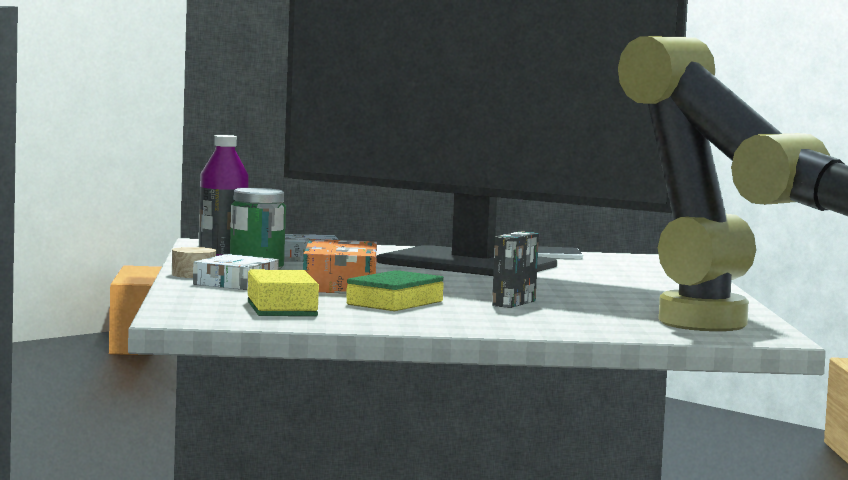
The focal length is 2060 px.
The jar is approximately 7 cm in width.
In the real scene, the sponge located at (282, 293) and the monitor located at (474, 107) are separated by 59 cm, point to point.
